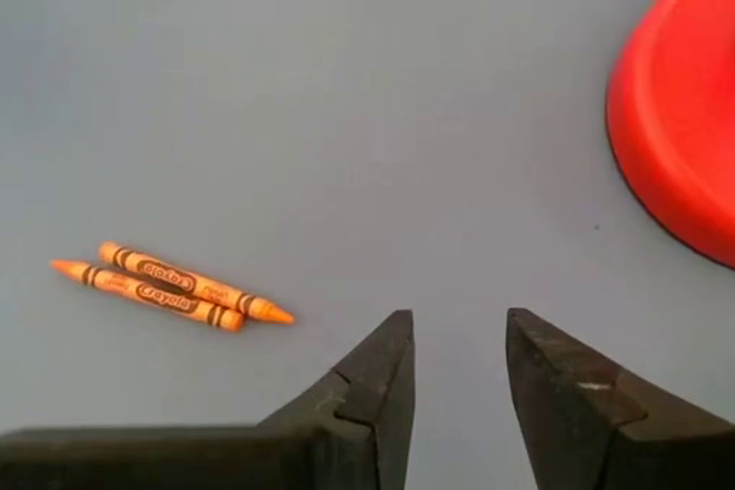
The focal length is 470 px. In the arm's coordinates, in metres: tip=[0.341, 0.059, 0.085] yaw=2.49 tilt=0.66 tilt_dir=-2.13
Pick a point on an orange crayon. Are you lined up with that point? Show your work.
Orange crayon: pixel (96, 276)
Spot straight below the gripper: (457, 369)
Gap right in the picture: about -0.153 m
Gap up in the picture: about 0.038 m
Picture right, in the arm's axes = (cos(yaw), sin(yaw)) = (cos(2.49), sin(2.49)) = (-0.795, 0.606)
Picture up, in the arm's axes = (-sin(yaw), cos(yaw)) = (-0.606, -0.795)
Move = gap right * picture right + gap up * picture up = -0.153 * (-0.795, 0.606) + 0.038 * (-0.606, -0.795) = (0.099, -0.123) m
Target = tip + move = (0.341, 0.059) + (0.099, -0.123) = (0.440, -0.064) m
Distance to move = sqrt(0.099^2 + (-0.123)^2) = 0.158 m
Lined up (within 0.02 m)? 0.158 >= 0.02, so no
